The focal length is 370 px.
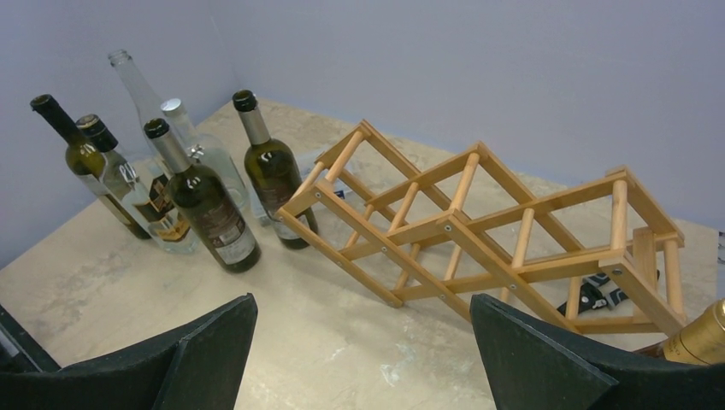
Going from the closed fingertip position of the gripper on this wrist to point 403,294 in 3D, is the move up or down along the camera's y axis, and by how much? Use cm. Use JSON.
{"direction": "down", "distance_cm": 8.8}

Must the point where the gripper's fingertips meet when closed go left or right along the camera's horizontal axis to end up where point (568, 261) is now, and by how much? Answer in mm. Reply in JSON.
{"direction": "right", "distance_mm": 194}

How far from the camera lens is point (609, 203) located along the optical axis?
65.2 cm

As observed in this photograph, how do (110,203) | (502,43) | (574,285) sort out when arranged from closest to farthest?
(574,285) < (502,43) < (110,203)

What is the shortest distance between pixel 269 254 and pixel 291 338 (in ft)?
0.548

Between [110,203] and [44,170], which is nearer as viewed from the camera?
[110,203]

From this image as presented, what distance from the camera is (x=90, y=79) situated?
75.6cm

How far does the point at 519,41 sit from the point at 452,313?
0.430 m

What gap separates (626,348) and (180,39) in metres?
1.075

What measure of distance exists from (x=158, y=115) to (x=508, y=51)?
60.6cm

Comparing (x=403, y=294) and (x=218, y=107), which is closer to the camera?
(x=403, y=294)

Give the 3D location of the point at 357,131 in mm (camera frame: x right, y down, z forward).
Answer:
(-15, -101, 486)

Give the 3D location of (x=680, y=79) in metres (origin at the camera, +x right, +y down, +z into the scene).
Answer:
(0.416, -0.175, 0.490)

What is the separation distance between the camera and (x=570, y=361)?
0.249ft

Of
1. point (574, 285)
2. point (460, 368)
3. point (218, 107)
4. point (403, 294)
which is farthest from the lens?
point (218, 107)

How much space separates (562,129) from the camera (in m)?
0.628

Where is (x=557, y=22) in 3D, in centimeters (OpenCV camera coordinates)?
(26.9, -26.8, 52.6)

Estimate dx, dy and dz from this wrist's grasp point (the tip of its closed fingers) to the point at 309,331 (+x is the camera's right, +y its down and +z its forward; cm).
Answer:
(-8.8, 14.9, 41.3)

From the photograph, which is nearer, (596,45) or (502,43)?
(596,45)

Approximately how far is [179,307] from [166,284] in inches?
2.38

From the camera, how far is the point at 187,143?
62.1 cm

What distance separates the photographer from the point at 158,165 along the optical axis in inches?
23.52

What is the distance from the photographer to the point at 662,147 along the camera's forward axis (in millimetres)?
559

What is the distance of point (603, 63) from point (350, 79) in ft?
1.578

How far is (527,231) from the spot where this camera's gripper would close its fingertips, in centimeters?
34.7

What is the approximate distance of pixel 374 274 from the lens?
0.614 m

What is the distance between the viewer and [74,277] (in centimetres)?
68.1
